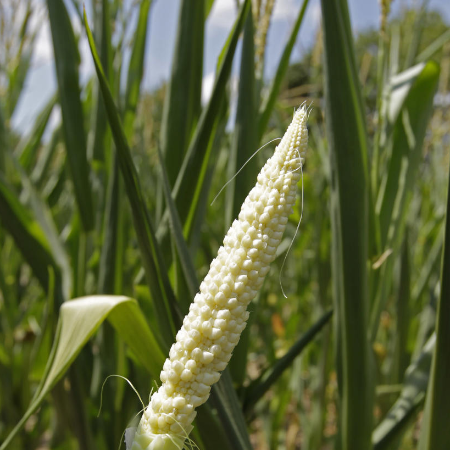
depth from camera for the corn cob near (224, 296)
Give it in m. 0.287 meters
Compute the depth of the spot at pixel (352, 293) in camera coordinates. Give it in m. 0.429 meters
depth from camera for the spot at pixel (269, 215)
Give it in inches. 11.2 inches
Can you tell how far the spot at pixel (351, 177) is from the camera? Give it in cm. 41.8 centimeters
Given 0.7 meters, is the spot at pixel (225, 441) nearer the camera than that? yes
